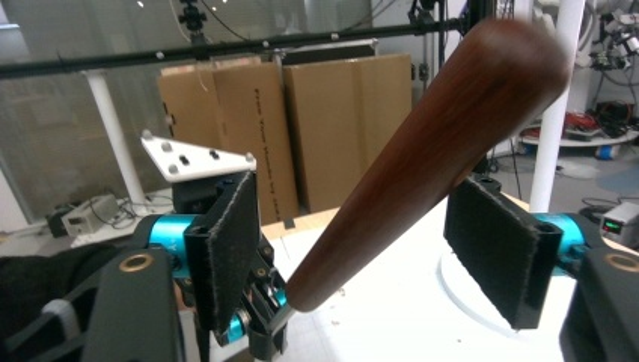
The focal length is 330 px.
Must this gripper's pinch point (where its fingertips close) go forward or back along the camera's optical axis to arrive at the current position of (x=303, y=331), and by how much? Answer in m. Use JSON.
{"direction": "forward", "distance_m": 0.272}

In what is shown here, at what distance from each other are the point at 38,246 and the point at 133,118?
0.96 metres

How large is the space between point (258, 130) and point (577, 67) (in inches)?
100.89

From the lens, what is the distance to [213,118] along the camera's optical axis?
4.933 feet

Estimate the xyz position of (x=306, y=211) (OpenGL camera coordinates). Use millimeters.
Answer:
(-74, -183, -1926)

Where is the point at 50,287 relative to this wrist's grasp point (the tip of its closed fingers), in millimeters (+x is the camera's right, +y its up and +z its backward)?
(-261, -93, -192)

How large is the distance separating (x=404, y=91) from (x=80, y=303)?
209.2 cm

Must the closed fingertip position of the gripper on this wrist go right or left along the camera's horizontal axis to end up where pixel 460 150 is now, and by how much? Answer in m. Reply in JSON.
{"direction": "right", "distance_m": 0.018}

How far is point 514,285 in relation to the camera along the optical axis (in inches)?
2.82

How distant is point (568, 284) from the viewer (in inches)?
15.23

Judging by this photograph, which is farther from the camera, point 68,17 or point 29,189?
point 29,189

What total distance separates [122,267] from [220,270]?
0.02m

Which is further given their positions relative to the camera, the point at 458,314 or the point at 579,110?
the point at 579,110

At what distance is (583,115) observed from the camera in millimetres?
2544

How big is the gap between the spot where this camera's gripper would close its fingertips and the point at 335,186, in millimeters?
1824

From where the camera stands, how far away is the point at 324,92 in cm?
177.9

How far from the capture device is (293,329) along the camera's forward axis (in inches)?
15.25

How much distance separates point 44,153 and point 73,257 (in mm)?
2453

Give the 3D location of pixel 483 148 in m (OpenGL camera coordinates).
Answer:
(0.031, 0.006, -0.062)

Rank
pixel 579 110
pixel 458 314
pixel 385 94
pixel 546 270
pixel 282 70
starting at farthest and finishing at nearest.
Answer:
pixel 579 110
pixel 385 94
pixel 282 70
pixel 458 314
pixel 546 270

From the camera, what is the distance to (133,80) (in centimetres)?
213.4

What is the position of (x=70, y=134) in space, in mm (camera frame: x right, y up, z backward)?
(-1676, 307, -2185)

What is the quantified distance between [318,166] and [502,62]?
5.916ft

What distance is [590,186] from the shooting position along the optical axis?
2.09 m

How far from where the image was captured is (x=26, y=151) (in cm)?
214.8

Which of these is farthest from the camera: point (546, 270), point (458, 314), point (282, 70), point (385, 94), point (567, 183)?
point (567, 183)

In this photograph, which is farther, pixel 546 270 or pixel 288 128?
pixel 288 128
